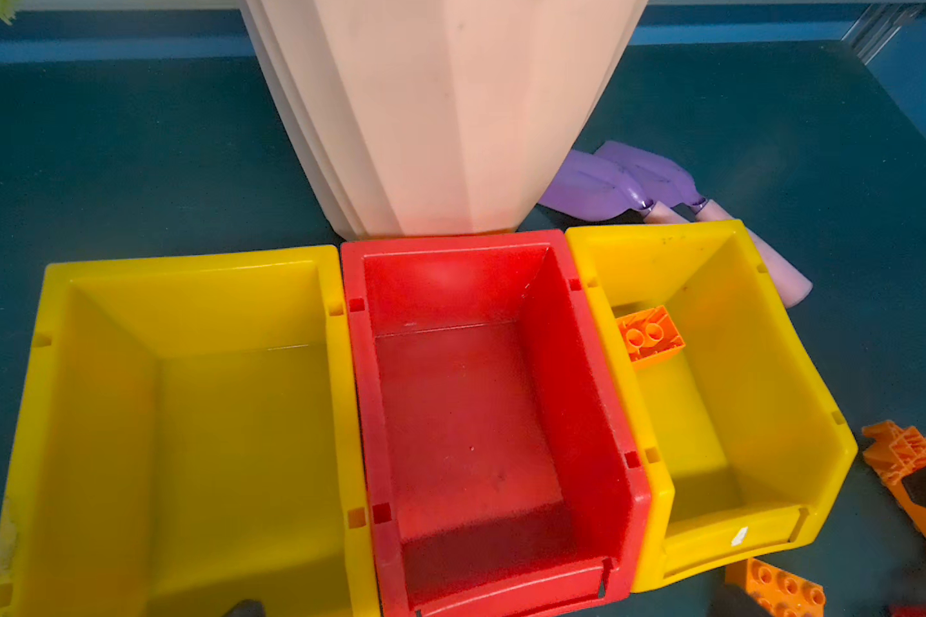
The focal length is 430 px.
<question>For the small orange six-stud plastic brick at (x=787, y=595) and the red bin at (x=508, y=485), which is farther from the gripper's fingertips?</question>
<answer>the small orange six-stud plastic brick</answer>
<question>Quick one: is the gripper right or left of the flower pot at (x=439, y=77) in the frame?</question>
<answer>right</answer>
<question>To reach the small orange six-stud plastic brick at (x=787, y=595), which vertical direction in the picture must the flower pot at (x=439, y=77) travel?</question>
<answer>down</answer>
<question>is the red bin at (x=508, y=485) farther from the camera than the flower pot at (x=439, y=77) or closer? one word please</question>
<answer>farther</answer>
